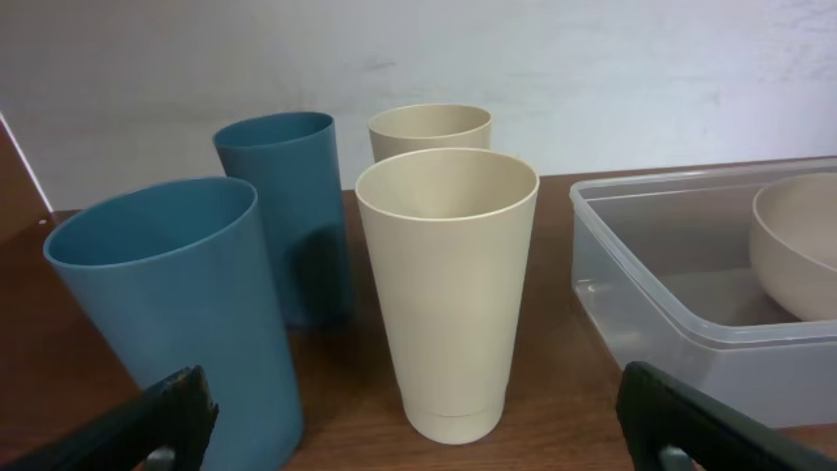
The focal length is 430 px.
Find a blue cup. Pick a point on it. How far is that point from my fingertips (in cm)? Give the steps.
Where the fingertips would meet: at (415, 386), depth ≈ 9.5 cm
Blue cup: at (277, 148), depth ≈ 28.2 cm
Ahead = object depth − fingertip depth = 28.2 − 9.5 = 18.7 cm
Right of the fingertips ≈ -9.3 cm
Down from the fingertips ≈ -9.2 cm
Straight-line distance = √(ahead² + right² + down²) = √(18.7² + (-9.3)² + (-9.2)²) = 22.8 cm
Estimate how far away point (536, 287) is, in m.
0.40
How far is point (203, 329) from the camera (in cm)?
18.7
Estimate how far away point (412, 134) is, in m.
0.34
